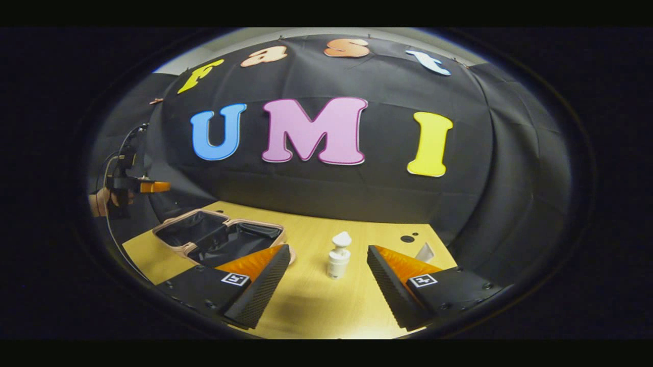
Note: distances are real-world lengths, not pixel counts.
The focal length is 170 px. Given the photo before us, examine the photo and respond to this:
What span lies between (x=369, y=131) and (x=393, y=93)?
189 millimetres

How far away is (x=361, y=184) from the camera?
55.5 cm

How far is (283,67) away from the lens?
0.44m

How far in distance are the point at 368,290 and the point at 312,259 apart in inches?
7.34

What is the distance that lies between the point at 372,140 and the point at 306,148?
8.61 inches

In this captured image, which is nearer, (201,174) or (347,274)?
(347,274)

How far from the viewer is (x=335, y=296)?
29.0 cm

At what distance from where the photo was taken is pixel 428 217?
57.4 centimetres

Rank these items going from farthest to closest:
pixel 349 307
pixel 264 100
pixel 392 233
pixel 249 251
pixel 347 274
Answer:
pixel 392 233 → pixel 264 100 → pixel 249 251 → pixel 347 274 → pixel 349 307

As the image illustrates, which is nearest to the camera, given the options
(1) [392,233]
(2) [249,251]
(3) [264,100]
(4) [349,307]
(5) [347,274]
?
(4) [349,307]

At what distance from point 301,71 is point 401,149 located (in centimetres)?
47.7

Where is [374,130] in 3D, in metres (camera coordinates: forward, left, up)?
(0.482, -0.151, 0.208)

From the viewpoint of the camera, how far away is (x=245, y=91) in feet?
1.54

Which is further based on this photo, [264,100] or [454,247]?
[454,247]

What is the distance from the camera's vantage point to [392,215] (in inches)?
23.41

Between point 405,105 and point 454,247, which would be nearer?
point 405,105

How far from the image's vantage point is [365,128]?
48.3 centimetres

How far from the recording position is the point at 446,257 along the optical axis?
1.272 feet

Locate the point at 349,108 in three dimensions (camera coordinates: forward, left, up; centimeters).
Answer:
(46.6, -7.0, 29.1)

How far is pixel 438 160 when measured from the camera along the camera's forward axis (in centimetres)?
48.0

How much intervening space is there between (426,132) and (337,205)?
0.45 metres

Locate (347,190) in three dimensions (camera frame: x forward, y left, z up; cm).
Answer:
(57.5, -7.0, -1.4)

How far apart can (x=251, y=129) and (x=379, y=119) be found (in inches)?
17.77
